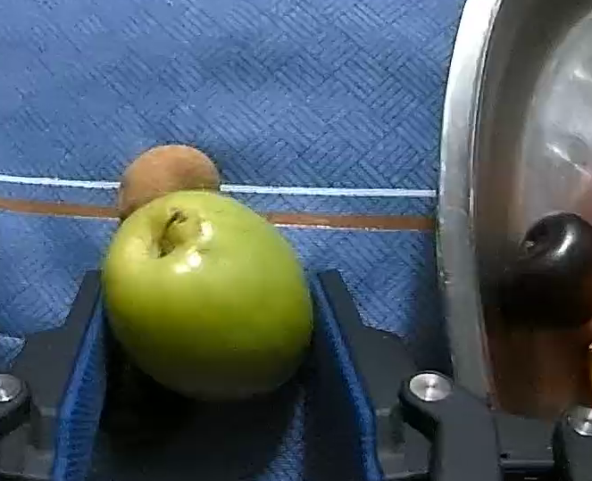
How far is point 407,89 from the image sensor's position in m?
0.141

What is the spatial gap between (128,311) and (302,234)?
5.3cm

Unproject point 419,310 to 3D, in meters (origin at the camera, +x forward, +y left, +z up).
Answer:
(0.133, -0.031, -0.018)

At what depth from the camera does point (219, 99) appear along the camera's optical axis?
0.143 metres

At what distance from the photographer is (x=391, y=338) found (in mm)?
102

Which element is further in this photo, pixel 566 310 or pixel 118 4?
pixel 118 4

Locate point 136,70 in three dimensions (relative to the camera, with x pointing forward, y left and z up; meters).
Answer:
(0.144, 0.045, 0.048)

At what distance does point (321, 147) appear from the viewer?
0.140m

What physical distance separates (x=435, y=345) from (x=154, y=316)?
0.071 meters

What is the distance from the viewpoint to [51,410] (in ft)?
0.242

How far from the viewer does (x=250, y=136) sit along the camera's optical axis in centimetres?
14.1

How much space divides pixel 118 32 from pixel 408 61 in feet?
0.275

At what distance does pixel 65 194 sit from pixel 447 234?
0.325 ft

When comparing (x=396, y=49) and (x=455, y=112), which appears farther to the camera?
(x=396, y=49)

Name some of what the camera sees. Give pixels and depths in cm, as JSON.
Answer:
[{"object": "round green apple", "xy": [202, 245], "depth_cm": 9.6}, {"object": "steel bowl", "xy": [470, 66], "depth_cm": 11.1}, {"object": "dark plum", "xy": [554, 269], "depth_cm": 11.6}]

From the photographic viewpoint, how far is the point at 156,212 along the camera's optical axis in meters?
0.101

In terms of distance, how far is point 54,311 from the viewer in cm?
13.5
